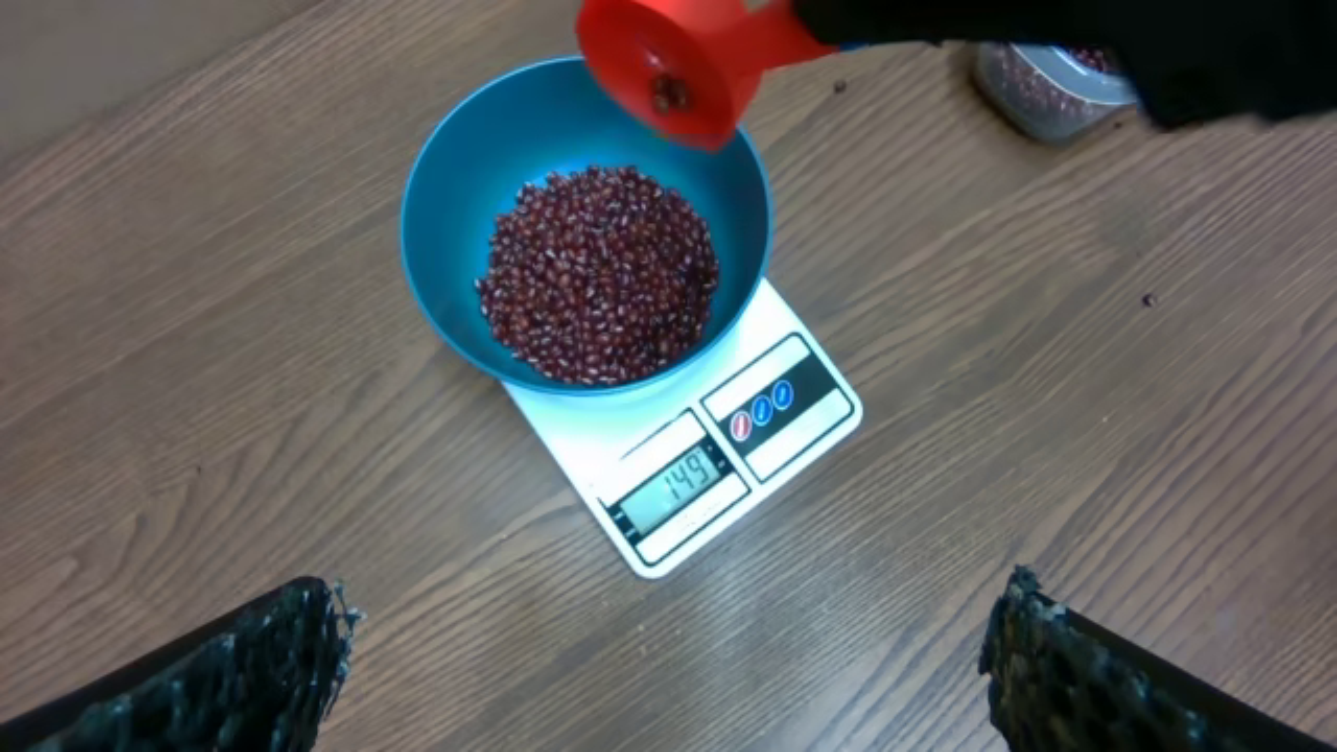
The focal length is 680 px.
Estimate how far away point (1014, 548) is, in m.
0.367
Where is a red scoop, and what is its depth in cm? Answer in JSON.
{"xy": [702, 42], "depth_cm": 19.9}
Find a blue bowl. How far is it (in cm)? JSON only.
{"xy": [535, 126], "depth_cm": 34.8}
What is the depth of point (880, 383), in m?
0.390
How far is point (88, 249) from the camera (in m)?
0.408
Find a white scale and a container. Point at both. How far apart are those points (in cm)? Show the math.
White scale: at (675, 452), depth ≈ 35.9 cm
Container: at (1056, 95), depth ≈ 37.9 cm
Difference in the image plane ≈ 29.3 cm
Depth difference = 37.9 - 35.9 = 2.0 cm
Total distance = sqrt(difference in the image plane^2 + depth difference^2) = sqrt(29.3^2 + 2.0^2) = 29.4 cm
